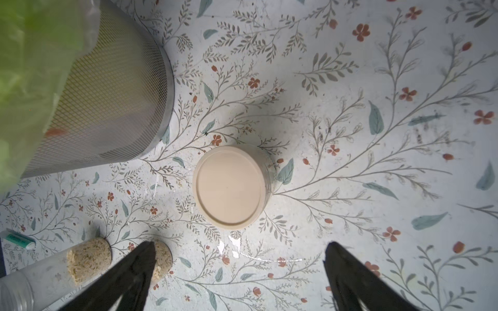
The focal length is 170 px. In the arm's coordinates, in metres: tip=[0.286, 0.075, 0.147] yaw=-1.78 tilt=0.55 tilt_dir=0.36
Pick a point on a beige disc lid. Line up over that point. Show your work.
Beige disc lid: at (230, 186)
Where the gripper would land: (276, 193)
Gap right in the image ≈ -0.035 m
Gap up in the image ≈ 0.018 m
Image right, in the arm's axes = (cos(yaw), sin(yaw)) = (cos(-1.78), sin(-1.78)) = (-0.208, -0.978)
Image up, in the arm's axes = (-sin(yaw), cos(yaw)) = (0.978, -0.208)
Move = gap right × image right + gap up × image up = -0.035 × (-0.208, -0.978) + 0.018 × (0.978, -0.208) = (0.025, 0.030) m
Goal = tip + move = (0.286, 0.075) + (0.025, 0.030) = (0.311, 0.105) m
Length of the move = √(0.025² + 0.030²) = 0.039 m
Lined up already (within 0.02 m)? 0.039 ≥ 0.02, so no
